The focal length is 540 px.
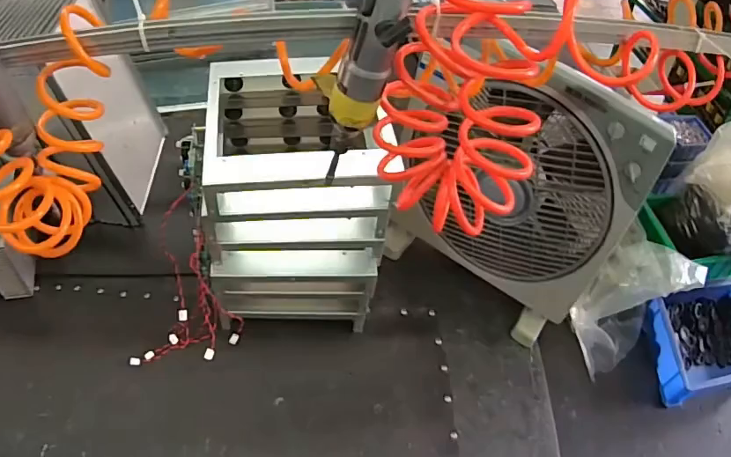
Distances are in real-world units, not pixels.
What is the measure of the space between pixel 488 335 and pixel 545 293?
12.5 cm

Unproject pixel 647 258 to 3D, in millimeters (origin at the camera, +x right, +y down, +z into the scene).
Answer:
(498, 51, 849)

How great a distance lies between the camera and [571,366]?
86.7cm

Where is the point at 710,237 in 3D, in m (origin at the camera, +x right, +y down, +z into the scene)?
(0.636, 0.018, 0.832)

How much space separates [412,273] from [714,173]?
59.6cm

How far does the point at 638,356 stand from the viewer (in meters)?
0.882

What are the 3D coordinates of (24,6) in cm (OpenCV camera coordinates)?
(-55.9, -39.0, 72.9)

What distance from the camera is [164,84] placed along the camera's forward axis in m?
1.200

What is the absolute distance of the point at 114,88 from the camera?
92.2 centimetres

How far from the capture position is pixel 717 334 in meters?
0.911

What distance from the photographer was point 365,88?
0.434 meters

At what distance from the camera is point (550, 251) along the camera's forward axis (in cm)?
80.6

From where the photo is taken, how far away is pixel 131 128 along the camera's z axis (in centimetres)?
94.9

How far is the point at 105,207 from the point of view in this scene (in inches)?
36.58
